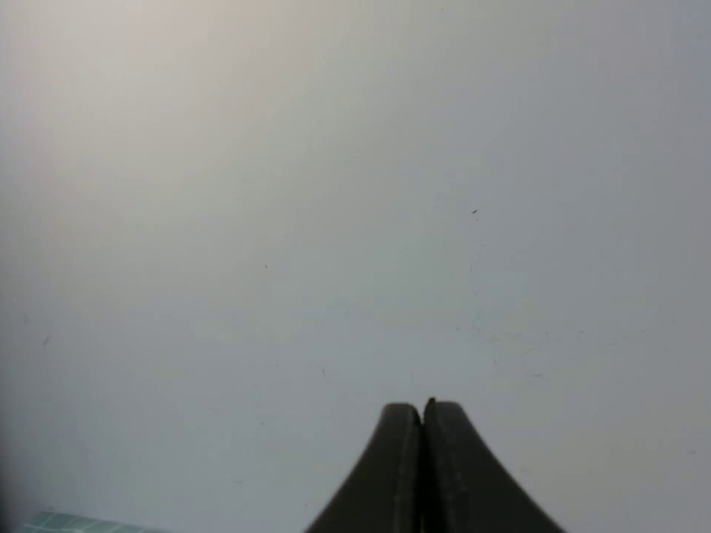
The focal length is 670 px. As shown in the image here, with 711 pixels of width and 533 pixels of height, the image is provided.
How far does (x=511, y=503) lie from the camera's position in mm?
81

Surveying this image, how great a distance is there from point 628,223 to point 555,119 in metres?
0.10

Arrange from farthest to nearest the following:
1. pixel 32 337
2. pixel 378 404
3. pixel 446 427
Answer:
pixel 32 337
pixel 378 404
pixel 446 427

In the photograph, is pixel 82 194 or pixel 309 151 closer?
pixel 309 151

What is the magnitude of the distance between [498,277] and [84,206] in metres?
0.44

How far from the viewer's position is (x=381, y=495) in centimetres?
8.3

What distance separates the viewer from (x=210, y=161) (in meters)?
0.65

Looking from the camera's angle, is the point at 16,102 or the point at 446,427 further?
the point at 16,102

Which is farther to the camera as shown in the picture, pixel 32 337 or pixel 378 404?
pixel 32 337

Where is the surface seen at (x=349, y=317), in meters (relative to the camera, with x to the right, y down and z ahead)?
(-0.005, 0.048, 0.634)

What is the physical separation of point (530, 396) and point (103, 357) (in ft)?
1.55

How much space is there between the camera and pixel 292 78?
59.6 cm

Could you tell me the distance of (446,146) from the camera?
558 millimetres

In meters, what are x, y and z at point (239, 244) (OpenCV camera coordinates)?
(-0.112, -0.021, 0.662)

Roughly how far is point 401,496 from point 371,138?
516 mm

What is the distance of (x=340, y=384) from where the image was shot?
65.6 centimetres

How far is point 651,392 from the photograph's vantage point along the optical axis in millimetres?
546

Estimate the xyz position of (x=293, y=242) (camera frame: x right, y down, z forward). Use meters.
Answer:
(-0.058, -0.023, 0.639)

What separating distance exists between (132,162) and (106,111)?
0.180ft

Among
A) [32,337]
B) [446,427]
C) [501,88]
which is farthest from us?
[32,337]

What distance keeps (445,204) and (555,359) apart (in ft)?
0.54

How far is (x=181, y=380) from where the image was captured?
28.91 inches

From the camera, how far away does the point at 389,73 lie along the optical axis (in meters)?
0.56
